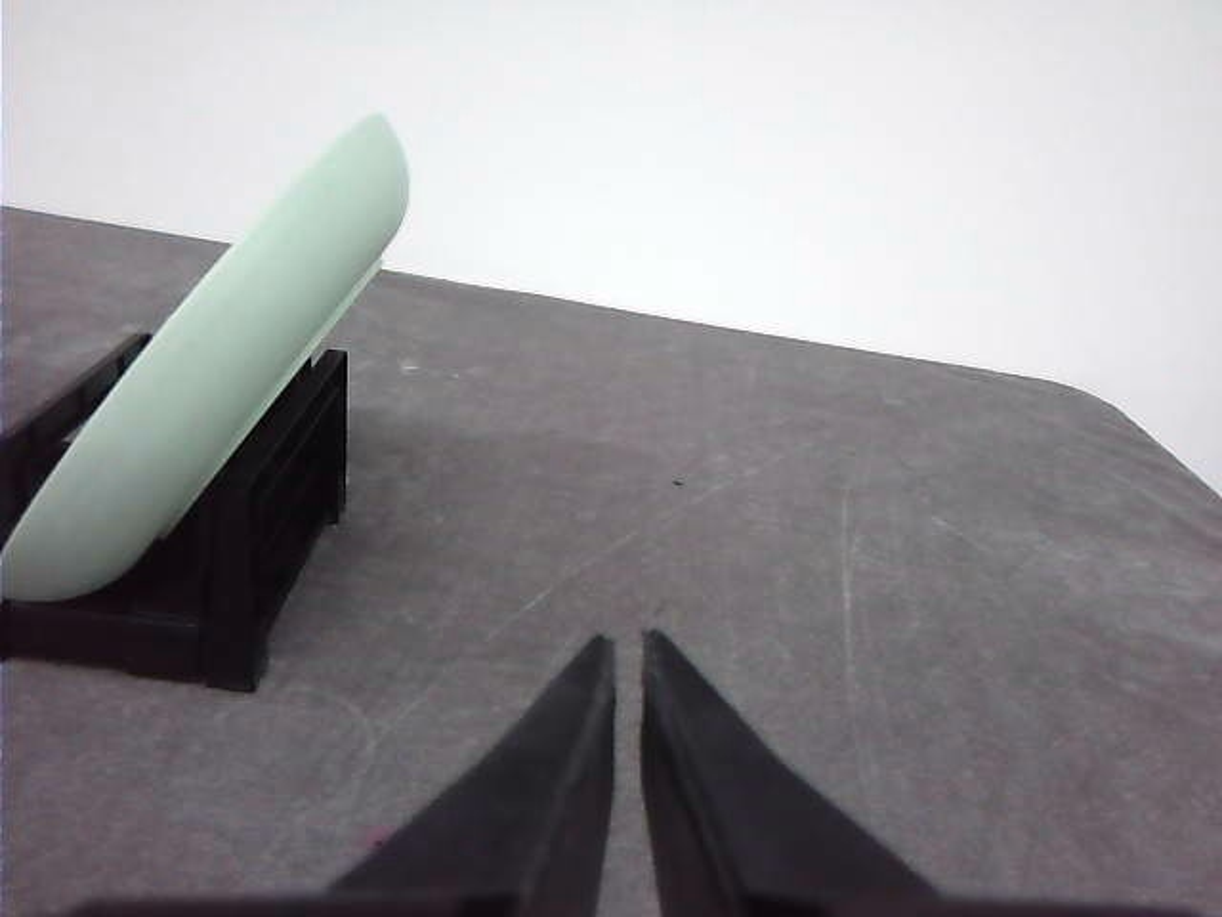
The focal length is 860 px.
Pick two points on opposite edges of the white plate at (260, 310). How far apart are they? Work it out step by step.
Physical span ≈ 17.0 cm
Edges: (30, 598), (396, 140)
Span in the image = √((396 − 30)² + (598 − 140)²) = 586 px
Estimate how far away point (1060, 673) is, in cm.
37.8
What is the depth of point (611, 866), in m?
0.255
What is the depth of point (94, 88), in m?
0.653
